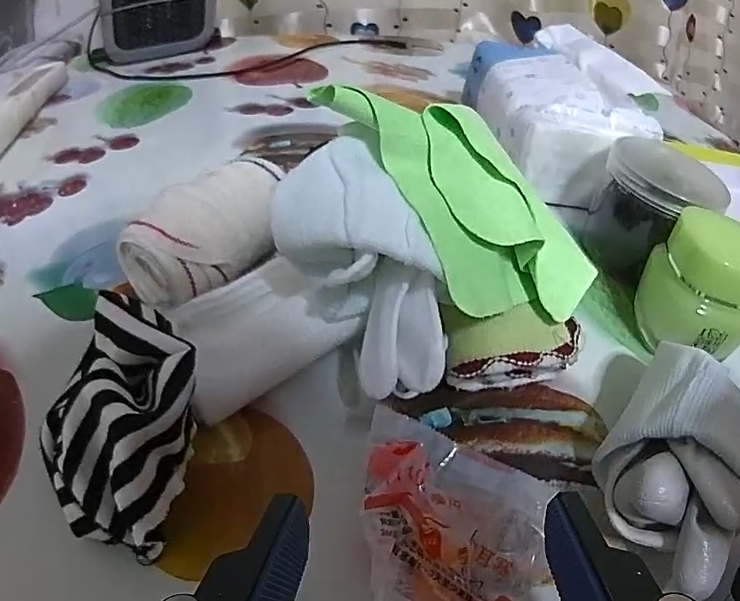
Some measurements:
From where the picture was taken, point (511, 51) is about 32.9 cm away.
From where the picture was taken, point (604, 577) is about 7.5 cm away.
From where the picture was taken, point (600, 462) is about 16.3 cm away.
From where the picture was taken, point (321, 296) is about 18.0 cm away.
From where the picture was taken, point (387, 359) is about 15.5 cm away.
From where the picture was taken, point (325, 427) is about 18.0 cm away.
